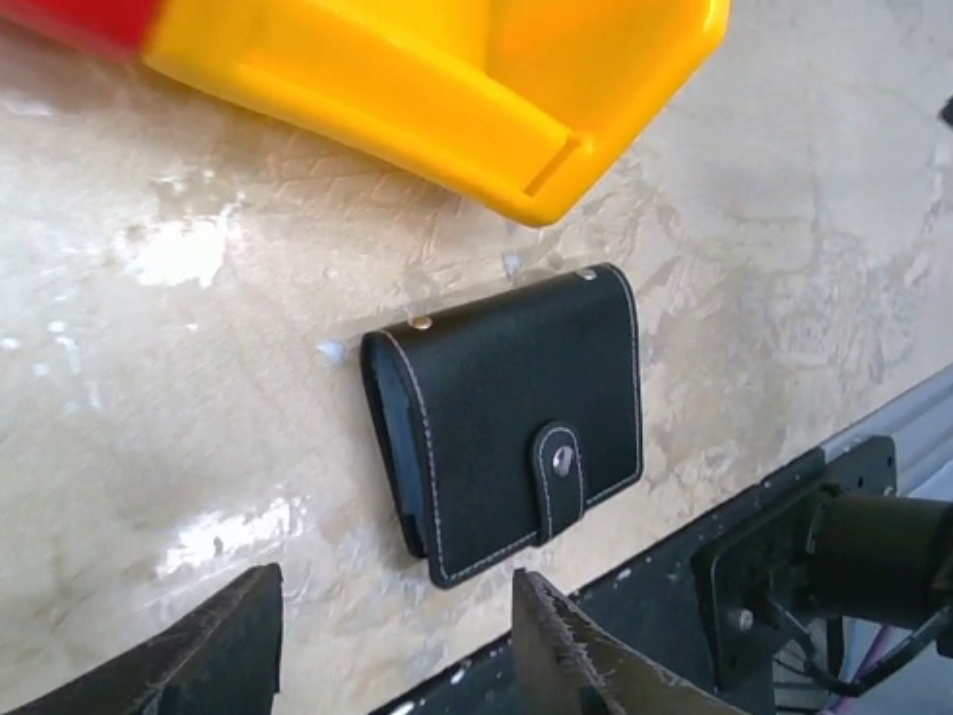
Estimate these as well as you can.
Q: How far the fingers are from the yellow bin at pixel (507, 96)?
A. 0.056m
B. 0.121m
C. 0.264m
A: B.
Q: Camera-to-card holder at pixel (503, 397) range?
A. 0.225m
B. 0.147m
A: A.
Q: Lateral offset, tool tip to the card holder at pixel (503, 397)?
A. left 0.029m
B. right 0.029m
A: B.
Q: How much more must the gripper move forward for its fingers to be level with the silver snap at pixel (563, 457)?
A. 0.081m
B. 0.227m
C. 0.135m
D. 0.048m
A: A.
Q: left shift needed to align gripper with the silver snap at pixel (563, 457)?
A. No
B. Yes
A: A.
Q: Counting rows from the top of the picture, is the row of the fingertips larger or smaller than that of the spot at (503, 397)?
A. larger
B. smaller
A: A.
